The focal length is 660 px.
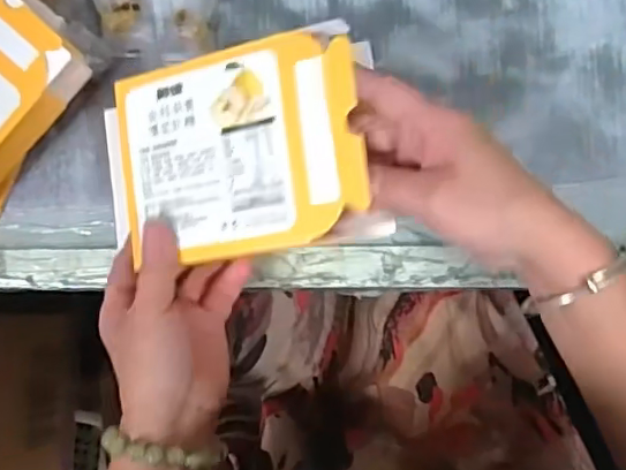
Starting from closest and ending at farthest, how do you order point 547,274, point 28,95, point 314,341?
point 547,274, point 28,95, point 314,341

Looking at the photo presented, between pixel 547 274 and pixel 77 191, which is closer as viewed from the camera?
pixel 547 274

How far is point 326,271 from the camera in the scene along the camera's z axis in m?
0.40

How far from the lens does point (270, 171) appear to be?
328 mm

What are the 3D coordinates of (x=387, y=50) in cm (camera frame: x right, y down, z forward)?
(4.6, -11.5, 41.1)

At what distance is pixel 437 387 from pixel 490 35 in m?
0.23

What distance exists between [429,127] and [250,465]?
11.65 inches

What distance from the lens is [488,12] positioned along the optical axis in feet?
1.34

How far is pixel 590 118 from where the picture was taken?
0.40 metres

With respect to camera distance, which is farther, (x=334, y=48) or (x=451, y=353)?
(x=451, y=353)

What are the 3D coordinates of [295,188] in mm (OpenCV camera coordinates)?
(-9, -23, 323)

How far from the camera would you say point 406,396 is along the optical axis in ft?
1.45

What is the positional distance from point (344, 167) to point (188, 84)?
100mm

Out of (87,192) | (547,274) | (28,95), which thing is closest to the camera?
(547,274)

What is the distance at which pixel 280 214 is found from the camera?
1.071 ft

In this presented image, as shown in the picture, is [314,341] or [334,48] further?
[314,341]

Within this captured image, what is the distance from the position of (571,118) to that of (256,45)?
0.19 meters

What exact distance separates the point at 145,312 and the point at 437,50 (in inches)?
9.28

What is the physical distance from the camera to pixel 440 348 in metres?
0.44

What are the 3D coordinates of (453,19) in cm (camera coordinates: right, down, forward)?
(8.6, -13.3, 41.0)

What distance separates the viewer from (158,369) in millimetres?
326

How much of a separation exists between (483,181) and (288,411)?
0.28m

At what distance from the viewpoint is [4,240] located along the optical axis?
42.2 centimetres
